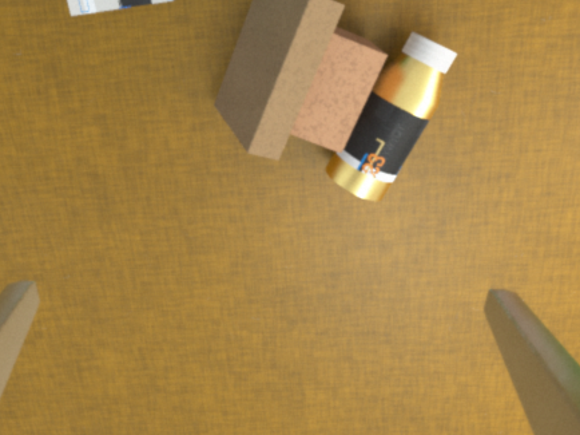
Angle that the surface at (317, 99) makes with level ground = 0°
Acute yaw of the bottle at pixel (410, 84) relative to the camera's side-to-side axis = 64°
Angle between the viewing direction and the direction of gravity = 26°
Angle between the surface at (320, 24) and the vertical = 69°
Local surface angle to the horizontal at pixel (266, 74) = 69°
